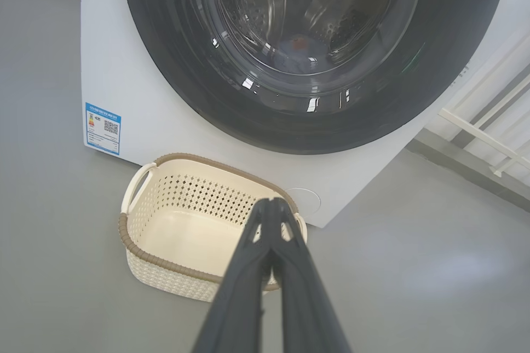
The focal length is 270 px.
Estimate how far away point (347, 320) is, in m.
0.54
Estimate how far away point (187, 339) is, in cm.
40.8
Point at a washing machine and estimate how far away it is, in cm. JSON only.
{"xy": [277, 70], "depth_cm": 44.5}
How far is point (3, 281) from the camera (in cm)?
35.9
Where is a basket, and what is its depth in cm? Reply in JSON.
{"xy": [183, 218], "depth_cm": 55.8}
